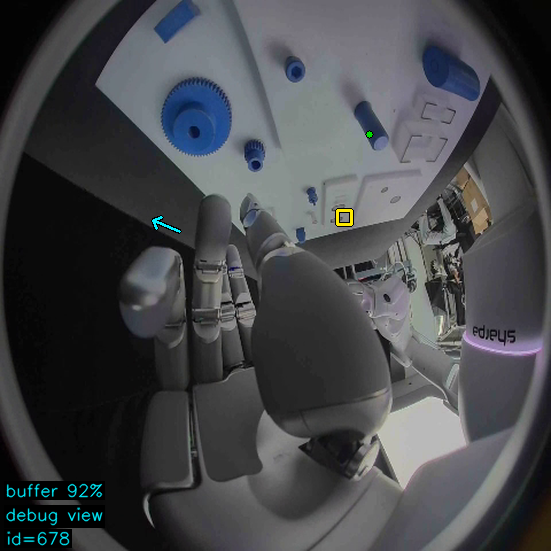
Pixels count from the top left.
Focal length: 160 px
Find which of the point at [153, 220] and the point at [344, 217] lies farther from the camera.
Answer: the point at [344, 217]
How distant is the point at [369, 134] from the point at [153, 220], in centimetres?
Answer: 29.6 cm
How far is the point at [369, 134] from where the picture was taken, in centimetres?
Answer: 8.8 cm
